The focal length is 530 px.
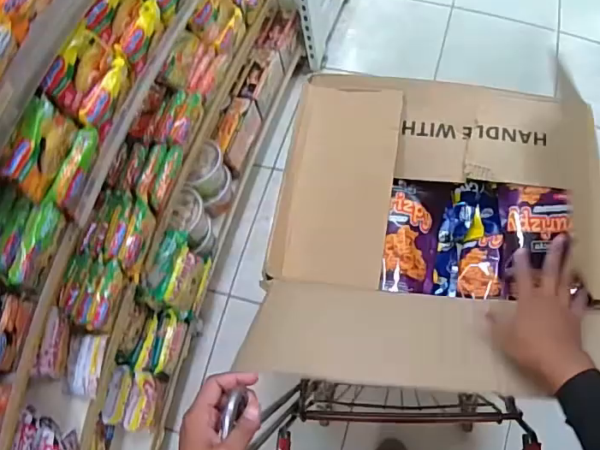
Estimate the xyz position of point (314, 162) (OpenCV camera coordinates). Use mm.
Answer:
(20, -87, 734)

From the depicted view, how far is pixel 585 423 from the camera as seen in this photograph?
1.272ft

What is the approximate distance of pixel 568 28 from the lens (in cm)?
174.4

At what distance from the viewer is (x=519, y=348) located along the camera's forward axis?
1.531ft

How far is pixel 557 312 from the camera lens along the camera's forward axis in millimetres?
471

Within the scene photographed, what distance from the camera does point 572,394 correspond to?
1.332 ft

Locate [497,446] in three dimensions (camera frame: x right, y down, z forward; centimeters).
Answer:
(48.1, 56.0, 116.8)

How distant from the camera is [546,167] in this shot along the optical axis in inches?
26.47

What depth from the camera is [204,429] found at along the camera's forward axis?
0.406 metres

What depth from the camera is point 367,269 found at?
0.645 metres

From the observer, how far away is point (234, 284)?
4.815 ft
